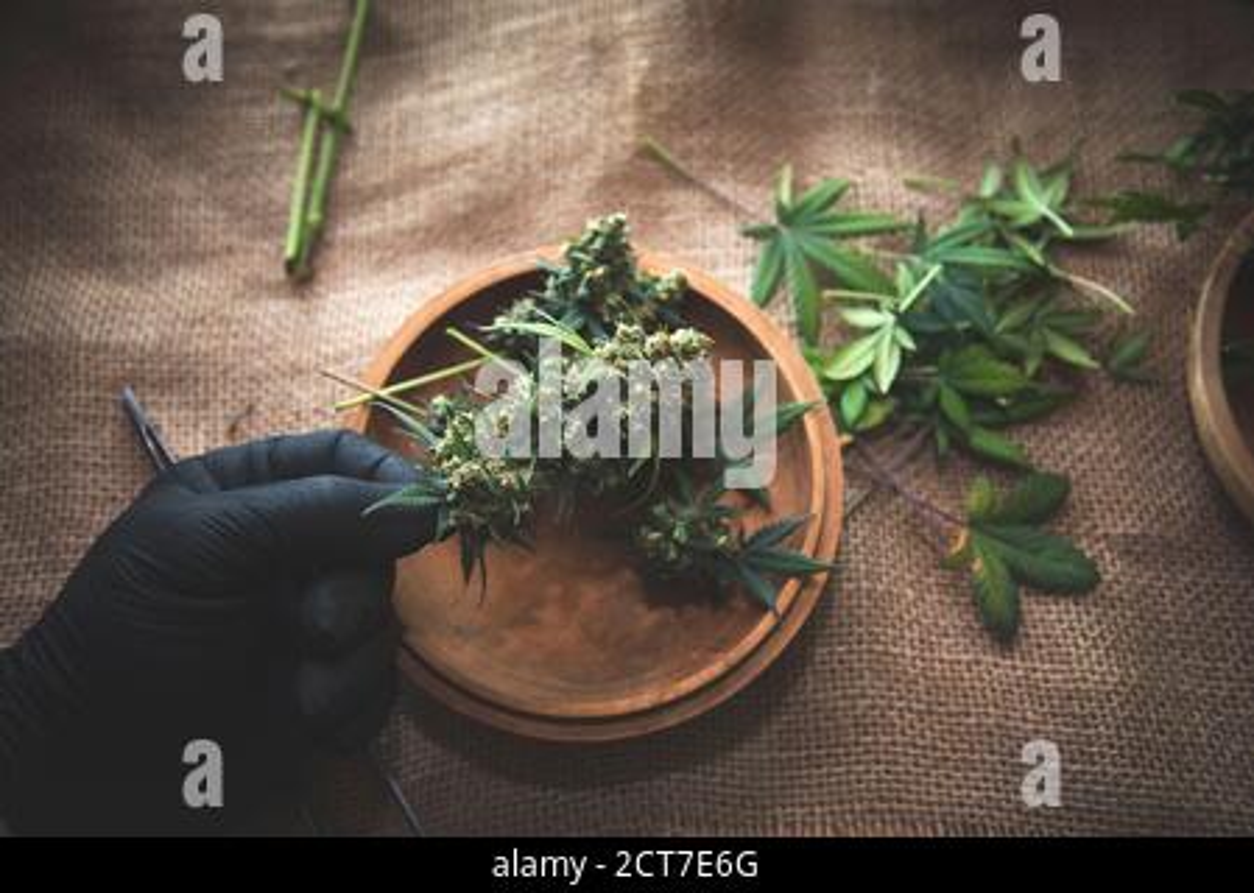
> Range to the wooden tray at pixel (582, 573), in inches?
approx. 23.6 in
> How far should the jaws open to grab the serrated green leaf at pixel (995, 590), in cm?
approx. 1.4 cm
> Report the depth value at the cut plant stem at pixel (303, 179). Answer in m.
approx. 0.680 m
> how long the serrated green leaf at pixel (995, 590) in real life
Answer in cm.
approx. 3.7 cm
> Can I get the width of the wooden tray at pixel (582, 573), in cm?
approx. 16.7 cm
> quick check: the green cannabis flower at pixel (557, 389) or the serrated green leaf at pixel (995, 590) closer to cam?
the green cannabis flower
